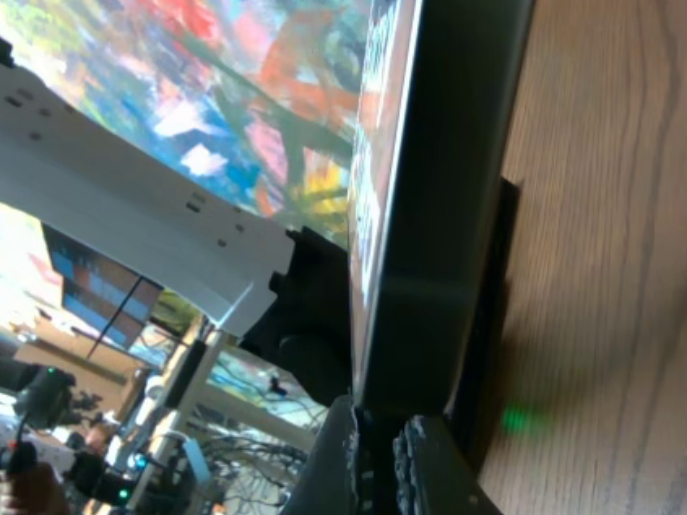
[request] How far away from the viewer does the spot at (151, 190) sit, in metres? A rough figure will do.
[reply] 0.30
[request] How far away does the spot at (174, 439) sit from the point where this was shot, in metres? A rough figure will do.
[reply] 1.36
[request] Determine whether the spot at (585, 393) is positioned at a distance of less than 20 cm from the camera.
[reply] no
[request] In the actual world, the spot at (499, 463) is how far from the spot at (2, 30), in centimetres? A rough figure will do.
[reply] 134
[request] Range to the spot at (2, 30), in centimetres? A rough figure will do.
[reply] 116
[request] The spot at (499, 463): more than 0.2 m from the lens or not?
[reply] yes
